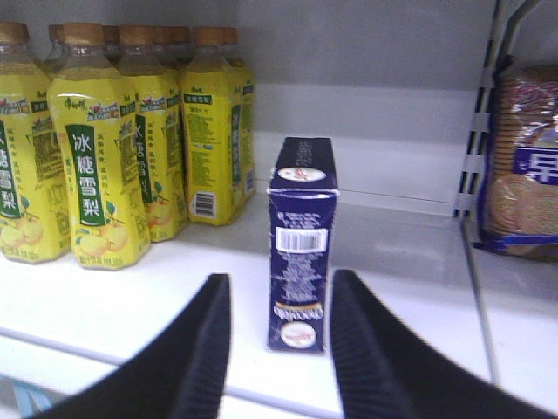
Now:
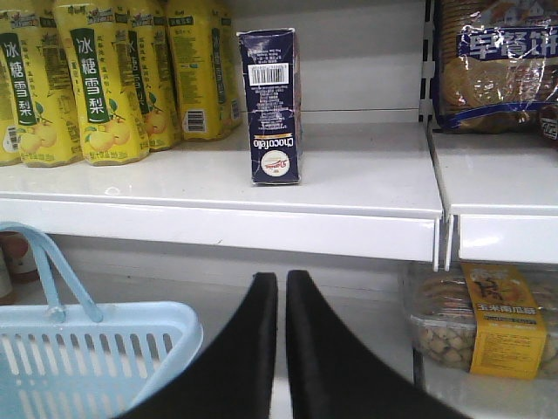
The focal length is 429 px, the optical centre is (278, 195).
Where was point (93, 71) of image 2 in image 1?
[90, 170]
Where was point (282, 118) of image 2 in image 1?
[312, 288]
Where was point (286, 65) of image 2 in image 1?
[324, 231]
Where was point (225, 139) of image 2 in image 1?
[235, 223]
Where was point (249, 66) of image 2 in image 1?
[279, 229]
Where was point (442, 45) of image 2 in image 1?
[495, 153]
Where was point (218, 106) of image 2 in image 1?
[231, 189]
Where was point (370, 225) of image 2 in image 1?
out of view
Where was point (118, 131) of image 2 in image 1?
[114, 236]
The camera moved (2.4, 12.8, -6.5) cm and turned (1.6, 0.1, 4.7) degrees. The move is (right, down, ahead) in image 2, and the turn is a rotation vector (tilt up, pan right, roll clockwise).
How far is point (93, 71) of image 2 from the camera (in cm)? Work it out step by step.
Same point in image 1: (90, 170)
Lens distortion: small
With the camera's turn undone = (90, 170) rotated by (-1.6, -0.1, -4.7) degrees = (88, 197)
Shift in y = 197 − 71 = 126 px
Pixels from centre = 197 − 195 = 2 px
Depth = (focal length × move down − pixels from centre × move ahead) / shift = (429 × 12.8 − 2 × (-6.5)) / 126 = (5491.2 − (-13)) / 126 = 5504.2 / 126 = 43.7 cm
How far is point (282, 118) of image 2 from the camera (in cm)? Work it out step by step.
Same point in image 1: (312, 288)
Lens distortion: small
With the camera's turn undone = (312, 288) rotated by (-1.6, -0.1, -4.7) degrees = (320, 297)
Shift in y = 297 − 118 = 179 px
Pixels from centre = 297 − 195 = 102 px
Depth = (focal length × move down − pixels from centre × move ahead) / shift = (429 × 12.8 − 102 × (-6.5)) / 179 = (5491.2 − (-663)) / 179 = 6154.2 / 179 = 34.4 cm
